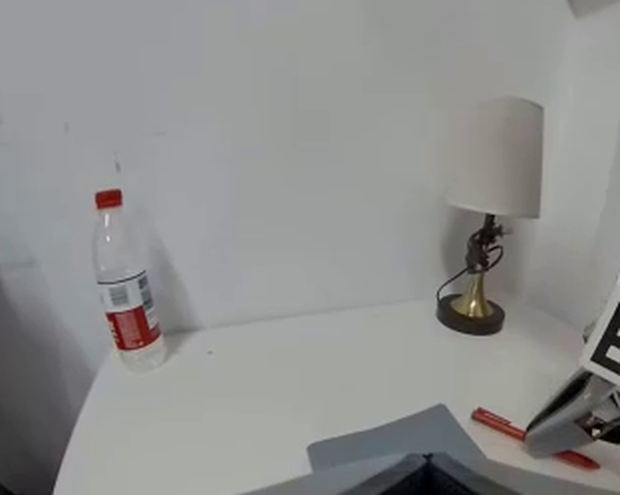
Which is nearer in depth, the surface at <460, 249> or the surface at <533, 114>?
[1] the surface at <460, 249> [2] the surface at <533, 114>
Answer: 2
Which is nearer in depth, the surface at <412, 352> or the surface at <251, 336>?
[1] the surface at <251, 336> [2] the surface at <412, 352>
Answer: 2
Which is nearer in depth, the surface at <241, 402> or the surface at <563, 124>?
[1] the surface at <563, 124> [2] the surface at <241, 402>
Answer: 2
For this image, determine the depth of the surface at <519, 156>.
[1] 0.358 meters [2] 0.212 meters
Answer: 1
